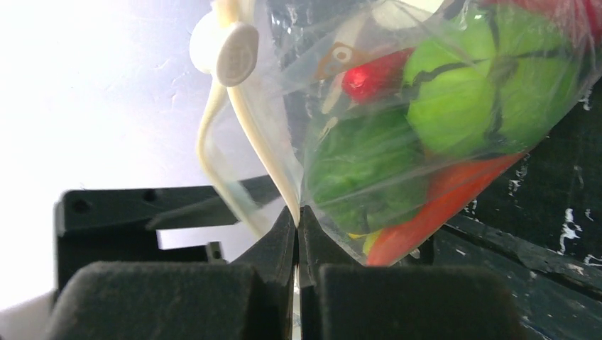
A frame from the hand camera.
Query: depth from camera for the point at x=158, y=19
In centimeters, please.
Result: about 53.4 centimeters
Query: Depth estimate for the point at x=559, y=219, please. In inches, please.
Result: about 9.8 inches
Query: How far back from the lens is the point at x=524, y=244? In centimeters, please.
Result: about 28.5 centimeters
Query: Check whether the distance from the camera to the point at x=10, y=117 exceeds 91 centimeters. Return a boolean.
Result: false
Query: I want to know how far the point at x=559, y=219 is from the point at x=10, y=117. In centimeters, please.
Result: about 71.6 centimeters
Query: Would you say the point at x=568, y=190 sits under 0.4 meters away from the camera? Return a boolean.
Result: true
